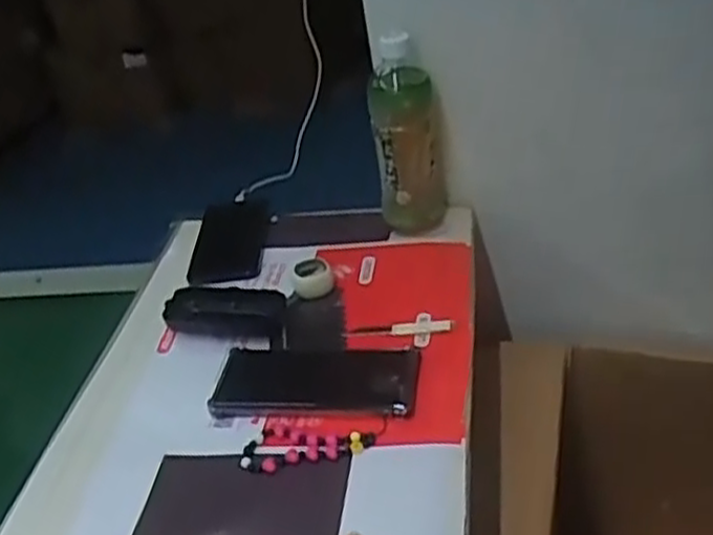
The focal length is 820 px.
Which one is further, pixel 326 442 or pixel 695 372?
pixel 695 372

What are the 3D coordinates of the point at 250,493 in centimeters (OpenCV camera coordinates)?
(-7.7, 16.4, 59.8)

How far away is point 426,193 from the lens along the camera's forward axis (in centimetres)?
82.1

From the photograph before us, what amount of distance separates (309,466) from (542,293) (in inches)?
23.58

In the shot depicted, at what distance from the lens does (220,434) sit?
0.64 meters

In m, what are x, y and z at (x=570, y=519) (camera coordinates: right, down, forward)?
(0.259, 0.304, 0.975)

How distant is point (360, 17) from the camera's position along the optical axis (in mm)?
792

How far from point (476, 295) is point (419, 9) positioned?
11.64 inches

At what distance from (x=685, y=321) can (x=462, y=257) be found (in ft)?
1.62

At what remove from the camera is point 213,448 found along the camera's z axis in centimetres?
63.4

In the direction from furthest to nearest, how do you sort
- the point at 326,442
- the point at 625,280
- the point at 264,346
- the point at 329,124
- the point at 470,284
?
the point at 625,280, the point at 329,124, the point at 470,284, the point at 264,346, the point at 326,442

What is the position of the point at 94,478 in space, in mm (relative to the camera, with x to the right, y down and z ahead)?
(-199, 161, 632)

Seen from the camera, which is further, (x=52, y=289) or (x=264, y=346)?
(x=52, y=289)

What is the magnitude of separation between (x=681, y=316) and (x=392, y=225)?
1.688 feet

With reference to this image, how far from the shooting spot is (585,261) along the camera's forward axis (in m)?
1.04

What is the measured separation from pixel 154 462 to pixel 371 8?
43.7cm

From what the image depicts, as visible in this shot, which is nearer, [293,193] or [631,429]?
[631,429]

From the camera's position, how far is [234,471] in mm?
611

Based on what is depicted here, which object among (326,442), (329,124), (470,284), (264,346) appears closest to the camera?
(326,442)

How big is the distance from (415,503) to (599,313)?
0.65 m

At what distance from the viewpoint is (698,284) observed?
108.5 centimetres

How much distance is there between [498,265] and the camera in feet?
3.54

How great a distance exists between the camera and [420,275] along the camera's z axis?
31.96 inches
